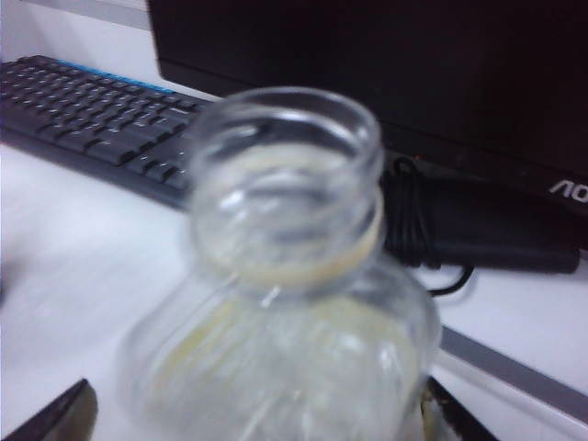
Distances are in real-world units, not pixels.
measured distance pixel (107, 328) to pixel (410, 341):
16.6 cm
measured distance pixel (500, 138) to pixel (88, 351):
23.2 cm
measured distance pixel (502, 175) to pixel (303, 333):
12.7 cm
